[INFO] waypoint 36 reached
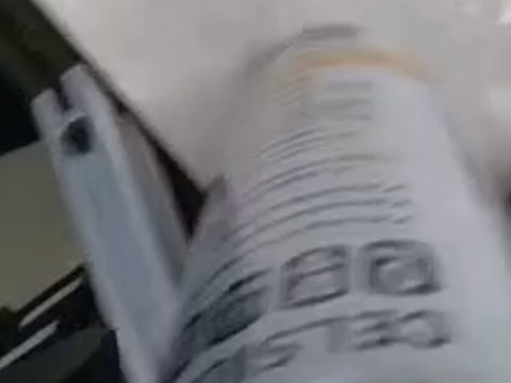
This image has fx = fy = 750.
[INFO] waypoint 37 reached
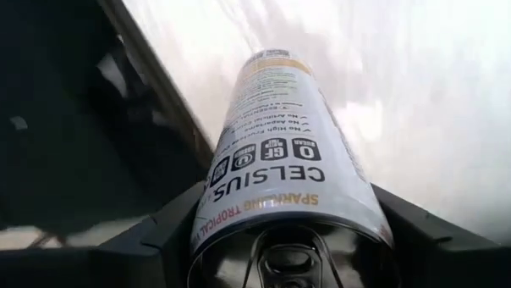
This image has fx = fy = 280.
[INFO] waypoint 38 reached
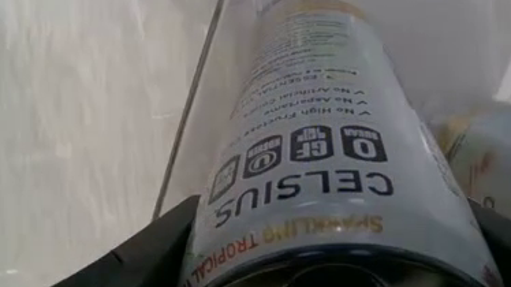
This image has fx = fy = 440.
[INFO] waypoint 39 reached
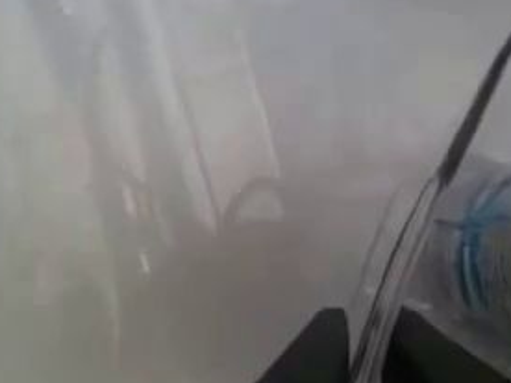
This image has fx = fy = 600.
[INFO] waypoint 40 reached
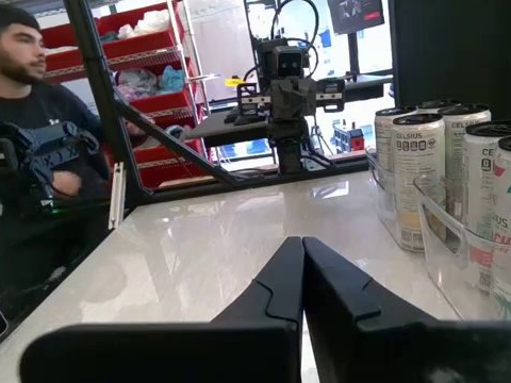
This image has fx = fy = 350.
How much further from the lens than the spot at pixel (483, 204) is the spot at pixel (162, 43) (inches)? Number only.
88.3
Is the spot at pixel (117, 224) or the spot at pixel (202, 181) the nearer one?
spot at pixel (117, 224)
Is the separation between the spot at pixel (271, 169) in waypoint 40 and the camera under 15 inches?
no
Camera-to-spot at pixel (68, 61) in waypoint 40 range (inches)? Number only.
95.2
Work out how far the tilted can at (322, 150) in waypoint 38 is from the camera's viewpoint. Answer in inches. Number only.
3.0
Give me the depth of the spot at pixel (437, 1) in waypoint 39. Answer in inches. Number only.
8.3
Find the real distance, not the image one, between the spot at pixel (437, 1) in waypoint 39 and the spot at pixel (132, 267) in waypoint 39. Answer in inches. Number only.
5.5
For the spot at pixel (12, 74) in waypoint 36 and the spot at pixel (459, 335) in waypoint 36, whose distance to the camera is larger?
spot at pixel (12, 74) in waypoint 36
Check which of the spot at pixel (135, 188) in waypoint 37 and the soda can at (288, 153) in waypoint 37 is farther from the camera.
spot at pixel (135, 188) in waypoint 37
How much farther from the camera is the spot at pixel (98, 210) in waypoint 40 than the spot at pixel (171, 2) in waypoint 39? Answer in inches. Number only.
24.4
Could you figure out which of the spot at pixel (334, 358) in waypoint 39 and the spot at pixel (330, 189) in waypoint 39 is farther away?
spot at pixel (330, 189) in waypoint 39
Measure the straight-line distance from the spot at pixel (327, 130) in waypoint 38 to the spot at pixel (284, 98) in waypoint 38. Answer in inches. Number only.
0.7
